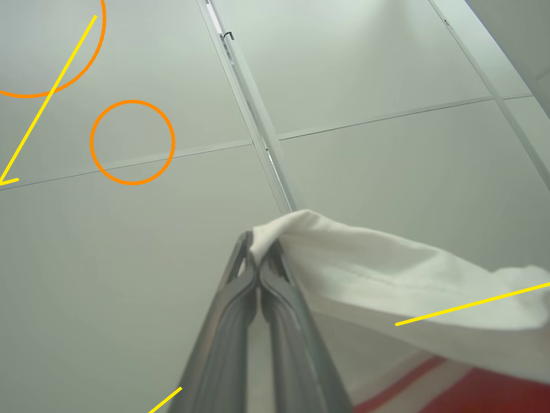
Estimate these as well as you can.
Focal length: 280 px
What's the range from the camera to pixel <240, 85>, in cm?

75.2cm

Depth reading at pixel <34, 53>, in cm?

63.3cm

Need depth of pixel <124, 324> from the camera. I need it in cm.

53.0cm

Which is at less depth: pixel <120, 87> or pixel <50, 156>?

pixel <50, 156>

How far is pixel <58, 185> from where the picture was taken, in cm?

56.7cm

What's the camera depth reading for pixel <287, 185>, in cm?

67.7cm

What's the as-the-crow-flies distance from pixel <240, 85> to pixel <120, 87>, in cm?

29.8cm

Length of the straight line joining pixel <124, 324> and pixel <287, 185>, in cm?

45.7cm

